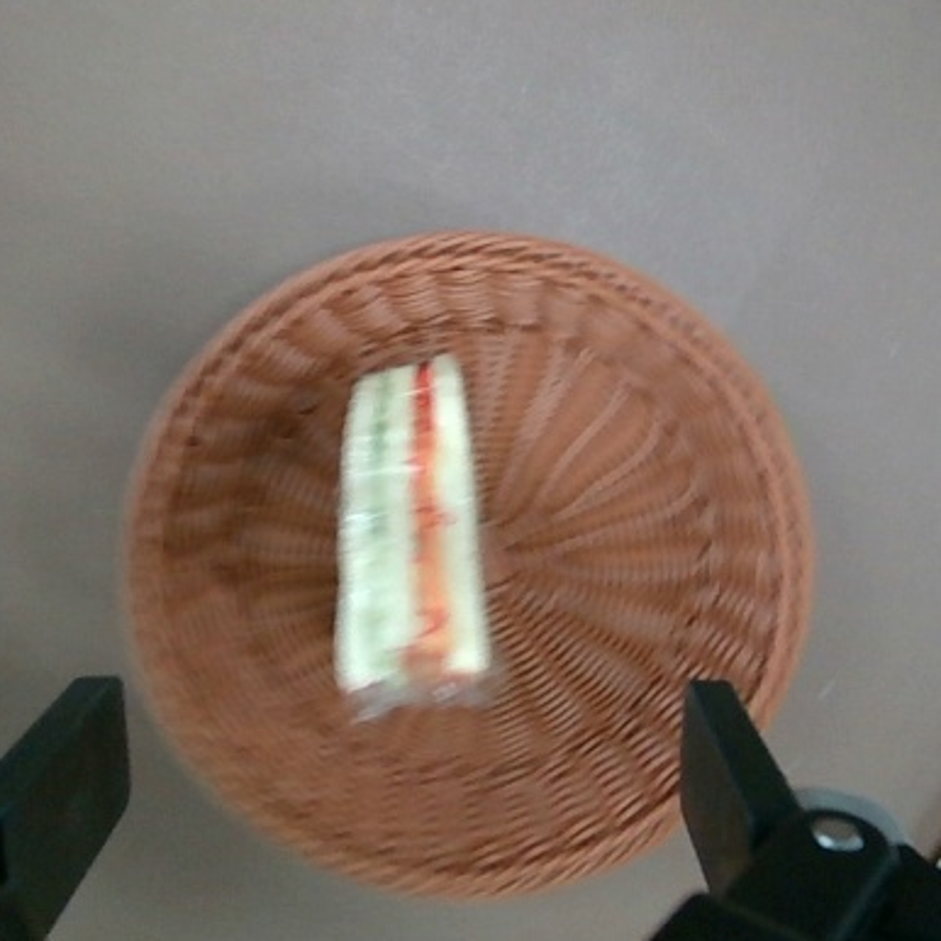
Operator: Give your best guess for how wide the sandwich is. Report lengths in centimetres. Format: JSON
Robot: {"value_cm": 5.4}
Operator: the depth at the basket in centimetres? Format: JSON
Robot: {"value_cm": 43.5}
